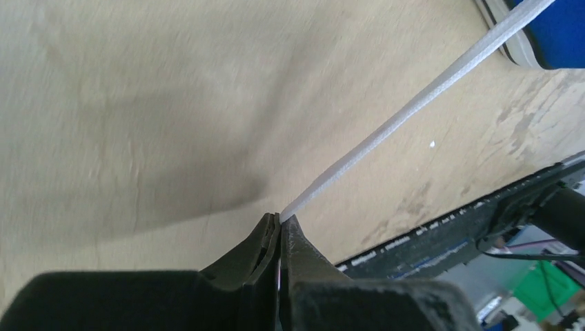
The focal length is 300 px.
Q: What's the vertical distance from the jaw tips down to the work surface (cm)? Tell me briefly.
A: To bring its tips level with the work surface, the hand must descend 1.7 cm.
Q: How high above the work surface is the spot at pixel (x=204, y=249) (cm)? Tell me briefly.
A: Relative to the work surface, the height of the spot at pixel (x=204, y=249) is 0.0 cm.
